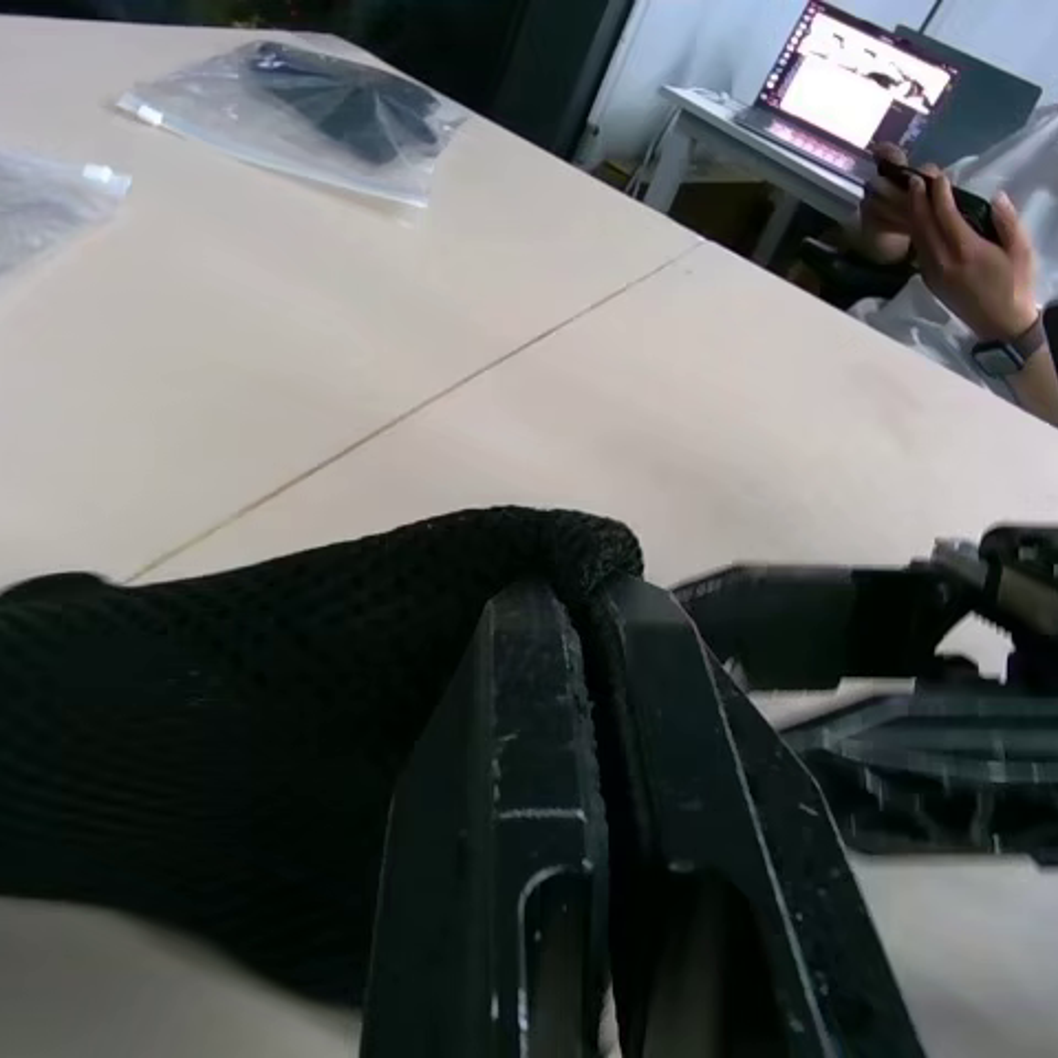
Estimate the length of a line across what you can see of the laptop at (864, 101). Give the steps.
Actual span ≈ 26.9 cm
Opposite edges: (779, 59), (923, 131)
Span in pixels = √((923 - 779)² + (131 - 59)²) = 161 px
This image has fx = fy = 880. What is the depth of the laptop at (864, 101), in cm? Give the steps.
Depth = focal length · actual span / span in pixels = 880 · 26.9 / 161 = 147.0 cm
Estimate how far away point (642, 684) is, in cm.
6.8
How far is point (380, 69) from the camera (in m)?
0.62
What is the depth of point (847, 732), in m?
0.11
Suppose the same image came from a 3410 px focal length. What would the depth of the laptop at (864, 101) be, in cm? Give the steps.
Depth = focal length · actual span / span in pixels = 3410 · 26.9 / 161 = 569.7 cm
